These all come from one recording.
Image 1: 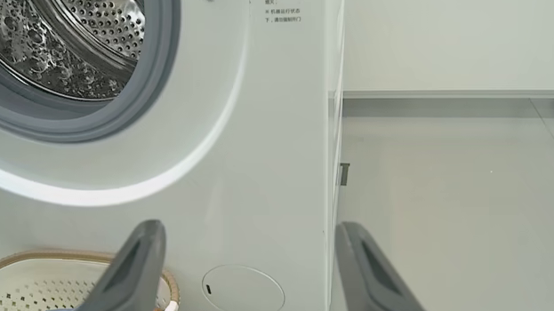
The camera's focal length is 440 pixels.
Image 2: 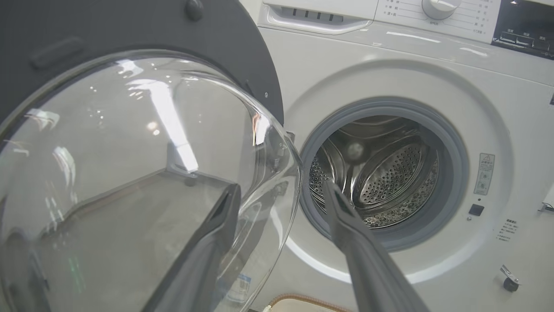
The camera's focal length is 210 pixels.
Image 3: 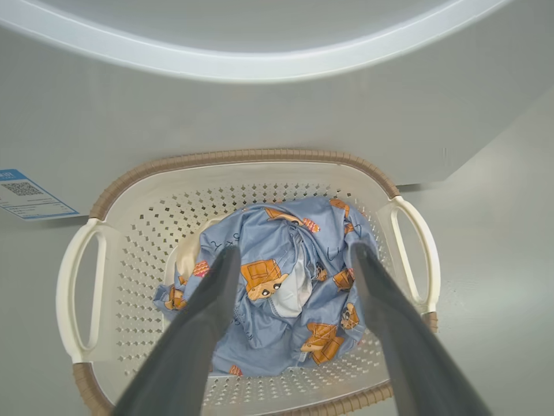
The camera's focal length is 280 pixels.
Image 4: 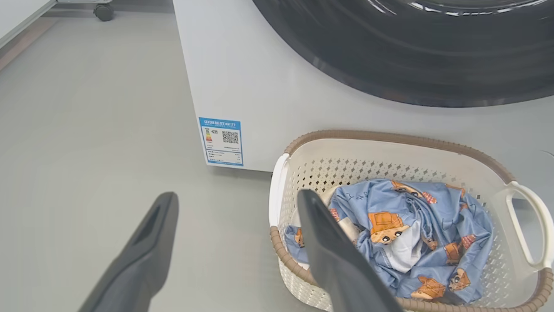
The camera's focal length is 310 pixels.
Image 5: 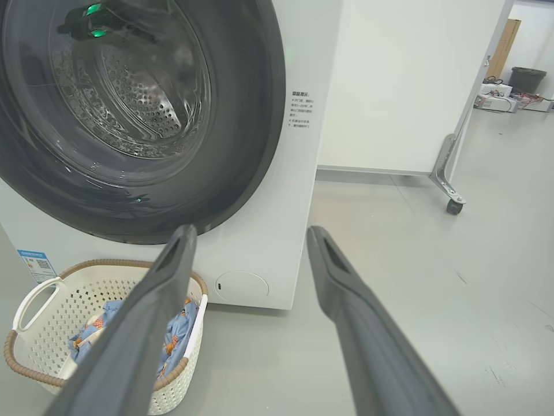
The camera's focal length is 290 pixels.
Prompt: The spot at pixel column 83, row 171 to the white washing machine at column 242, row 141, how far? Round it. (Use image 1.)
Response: 19 centimeters

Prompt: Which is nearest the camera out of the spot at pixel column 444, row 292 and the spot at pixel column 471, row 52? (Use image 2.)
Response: the spot at pixel column 471, row 52

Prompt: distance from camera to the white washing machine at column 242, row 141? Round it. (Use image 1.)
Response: 40 centimeters

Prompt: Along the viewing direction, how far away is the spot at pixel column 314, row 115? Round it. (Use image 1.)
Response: 38 centimeters

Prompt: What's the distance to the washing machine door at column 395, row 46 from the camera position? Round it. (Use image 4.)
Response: 29 centimeters

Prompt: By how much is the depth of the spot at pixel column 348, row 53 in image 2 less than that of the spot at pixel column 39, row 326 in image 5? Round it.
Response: 6 centimeters

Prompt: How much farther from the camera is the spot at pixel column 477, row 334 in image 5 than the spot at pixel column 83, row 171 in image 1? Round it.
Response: 15 centimeters

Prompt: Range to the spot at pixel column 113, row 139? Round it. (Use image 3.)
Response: 22 centimeters

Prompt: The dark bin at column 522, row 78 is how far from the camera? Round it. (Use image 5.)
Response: 256 centimeters

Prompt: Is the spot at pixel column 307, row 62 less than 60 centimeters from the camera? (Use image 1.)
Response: yes

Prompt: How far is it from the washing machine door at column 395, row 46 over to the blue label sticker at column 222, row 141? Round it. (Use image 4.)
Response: 28 centimeters

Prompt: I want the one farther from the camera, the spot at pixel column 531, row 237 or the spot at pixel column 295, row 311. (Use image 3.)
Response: the spot at pixel column 531, row 237

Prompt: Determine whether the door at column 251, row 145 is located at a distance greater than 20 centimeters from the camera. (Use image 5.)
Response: yes

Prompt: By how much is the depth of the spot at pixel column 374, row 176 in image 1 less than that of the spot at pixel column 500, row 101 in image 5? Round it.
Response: 145 centimeters

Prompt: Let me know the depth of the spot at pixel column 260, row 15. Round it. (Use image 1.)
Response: 34 centimeters

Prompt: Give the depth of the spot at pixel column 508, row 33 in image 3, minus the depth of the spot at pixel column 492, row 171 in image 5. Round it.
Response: -116 centimeters

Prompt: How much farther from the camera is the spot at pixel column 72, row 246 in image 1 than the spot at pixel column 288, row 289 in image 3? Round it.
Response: 24 centimeters

